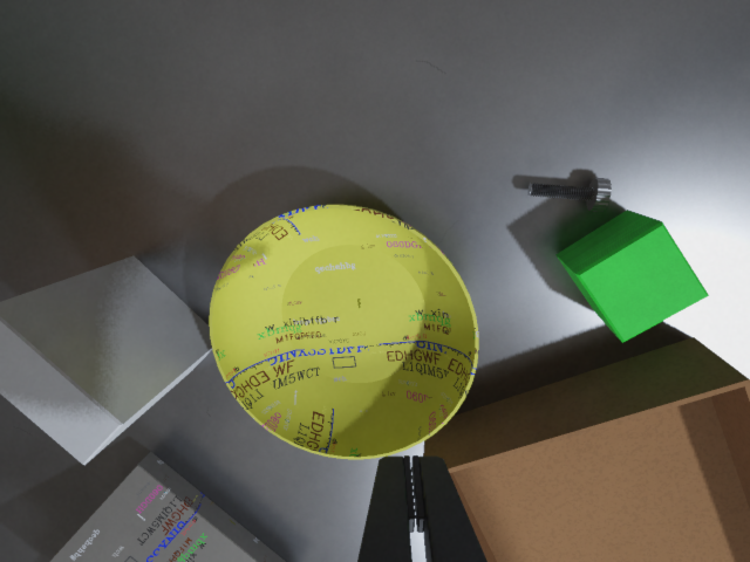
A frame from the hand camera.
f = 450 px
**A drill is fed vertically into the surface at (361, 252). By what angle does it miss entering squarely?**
About 1 deg

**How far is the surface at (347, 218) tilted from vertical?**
About 37 deg

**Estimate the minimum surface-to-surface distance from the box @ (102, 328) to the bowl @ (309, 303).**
About 1.5 cm

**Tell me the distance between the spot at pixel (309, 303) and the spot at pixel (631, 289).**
About 14.8 cm

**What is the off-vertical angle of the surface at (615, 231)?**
About 0 deg

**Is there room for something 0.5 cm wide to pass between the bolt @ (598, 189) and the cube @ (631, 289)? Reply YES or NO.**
YES

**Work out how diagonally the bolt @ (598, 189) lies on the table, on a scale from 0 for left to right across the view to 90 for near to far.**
About 4 deg

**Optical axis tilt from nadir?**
About 19 deg

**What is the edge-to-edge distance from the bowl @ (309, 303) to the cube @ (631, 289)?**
About 4.2 cm

